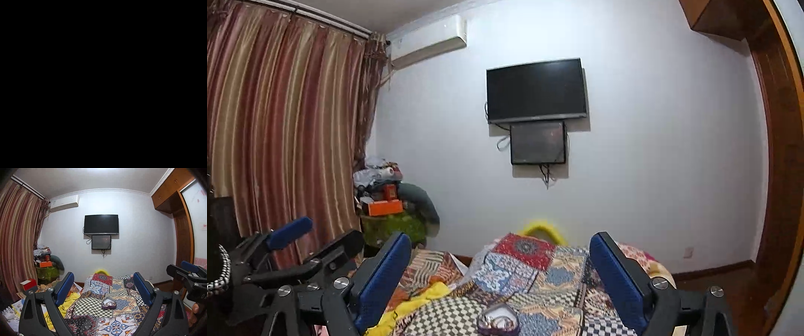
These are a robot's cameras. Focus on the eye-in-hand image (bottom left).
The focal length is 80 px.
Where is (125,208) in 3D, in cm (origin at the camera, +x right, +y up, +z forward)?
(50.5, 100.6, 162.3)

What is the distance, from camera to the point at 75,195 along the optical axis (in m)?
1.53

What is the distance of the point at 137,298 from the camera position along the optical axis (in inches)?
19.50

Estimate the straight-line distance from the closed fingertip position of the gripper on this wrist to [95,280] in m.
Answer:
0.78

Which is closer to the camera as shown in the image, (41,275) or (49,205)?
(41,275)

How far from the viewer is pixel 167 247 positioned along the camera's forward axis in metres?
1.60

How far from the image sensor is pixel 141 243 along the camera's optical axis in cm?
163.2

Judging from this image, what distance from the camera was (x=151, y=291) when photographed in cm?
7.9

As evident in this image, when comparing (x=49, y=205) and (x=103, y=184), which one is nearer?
(x=103, y=184)

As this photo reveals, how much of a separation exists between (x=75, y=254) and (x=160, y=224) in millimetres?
2251

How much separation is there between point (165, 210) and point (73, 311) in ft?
8.82

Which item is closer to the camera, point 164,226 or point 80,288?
point 80,288

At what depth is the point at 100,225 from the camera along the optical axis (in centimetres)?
158.8

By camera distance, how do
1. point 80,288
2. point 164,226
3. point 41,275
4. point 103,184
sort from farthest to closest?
point 164,226
point 103,184
point 41,275
point 80,288

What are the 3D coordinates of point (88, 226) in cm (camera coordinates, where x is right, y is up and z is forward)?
(-31.3, 51.9, 159.8)

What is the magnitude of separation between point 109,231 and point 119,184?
1.27 metres

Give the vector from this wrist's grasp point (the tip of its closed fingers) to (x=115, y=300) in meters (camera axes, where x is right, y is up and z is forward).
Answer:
(0.087, -0.324, 0.361)

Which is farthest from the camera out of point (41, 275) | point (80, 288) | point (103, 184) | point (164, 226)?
point (164, 226)

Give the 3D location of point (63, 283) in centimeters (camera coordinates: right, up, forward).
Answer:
(-5.7, -4.5, 9.6)

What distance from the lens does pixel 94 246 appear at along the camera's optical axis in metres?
1.60

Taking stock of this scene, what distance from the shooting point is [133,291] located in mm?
662

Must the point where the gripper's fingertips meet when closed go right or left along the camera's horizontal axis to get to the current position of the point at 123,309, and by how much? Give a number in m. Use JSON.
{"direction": "right", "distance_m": 0.120}

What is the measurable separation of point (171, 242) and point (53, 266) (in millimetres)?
2989

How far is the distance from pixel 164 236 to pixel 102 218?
1611 millimetres

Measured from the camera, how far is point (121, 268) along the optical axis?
1.67m

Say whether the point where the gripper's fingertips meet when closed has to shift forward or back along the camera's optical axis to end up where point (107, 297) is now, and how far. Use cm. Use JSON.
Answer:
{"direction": "forward", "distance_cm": 36.2}

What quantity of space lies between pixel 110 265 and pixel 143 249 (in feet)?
2.73
